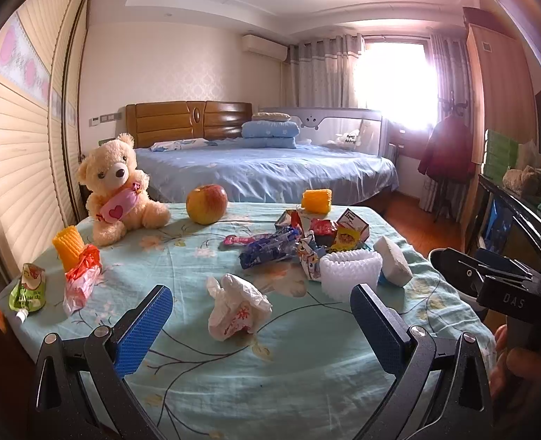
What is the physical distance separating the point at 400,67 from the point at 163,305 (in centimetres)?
322.9

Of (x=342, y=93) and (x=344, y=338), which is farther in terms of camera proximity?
(x=342, y=93)

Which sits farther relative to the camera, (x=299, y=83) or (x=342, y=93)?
(x=299, y=83)

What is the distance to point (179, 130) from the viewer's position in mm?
2278

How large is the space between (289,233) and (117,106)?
2552mm

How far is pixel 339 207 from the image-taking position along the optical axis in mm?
584

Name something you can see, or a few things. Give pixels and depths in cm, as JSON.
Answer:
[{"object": "crumpled white bag", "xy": [235, 309], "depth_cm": 20.7}, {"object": "table", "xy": [235, 379], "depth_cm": 15.9}]

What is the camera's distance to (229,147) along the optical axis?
1.934m

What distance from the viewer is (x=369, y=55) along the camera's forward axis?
6.955 feet

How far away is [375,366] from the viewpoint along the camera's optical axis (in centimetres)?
16.3

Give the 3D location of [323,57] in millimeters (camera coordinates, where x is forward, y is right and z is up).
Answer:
(2533, 843, 2466)

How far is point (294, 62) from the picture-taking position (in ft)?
9.497

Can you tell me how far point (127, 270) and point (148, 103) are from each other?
245.2 cm

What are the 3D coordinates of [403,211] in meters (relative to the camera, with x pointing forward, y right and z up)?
(2.019, 1.440, 0.102)

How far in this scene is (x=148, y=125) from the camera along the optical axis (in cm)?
200.3

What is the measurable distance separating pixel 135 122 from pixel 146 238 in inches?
88.05

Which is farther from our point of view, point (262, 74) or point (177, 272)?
point (262, 74)

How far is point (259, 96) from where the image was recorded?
299.3 centimetres
